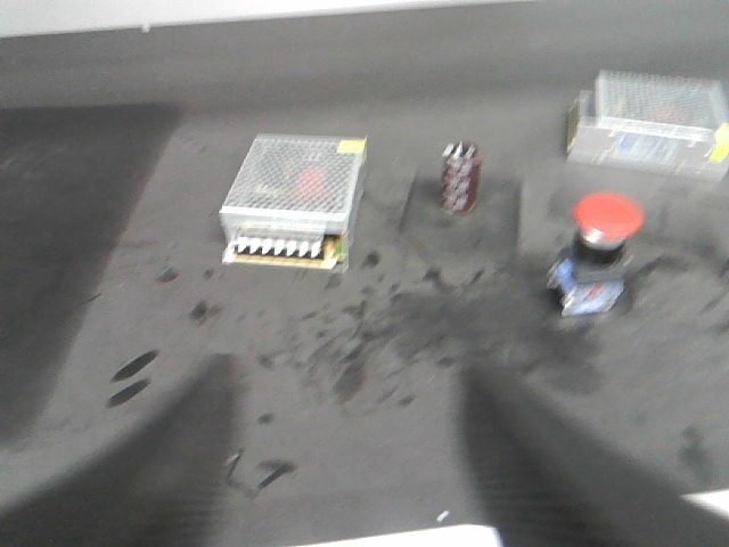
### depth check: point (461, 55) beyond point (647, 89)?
Yes.

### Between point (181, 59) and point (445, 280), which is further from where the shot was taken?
Point (181, 59).

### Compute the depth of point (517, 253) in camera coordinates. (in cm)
Approx. 43.5 centimetres.

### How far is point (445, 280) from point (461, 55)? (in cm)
Approx. 40.2 centimetres.

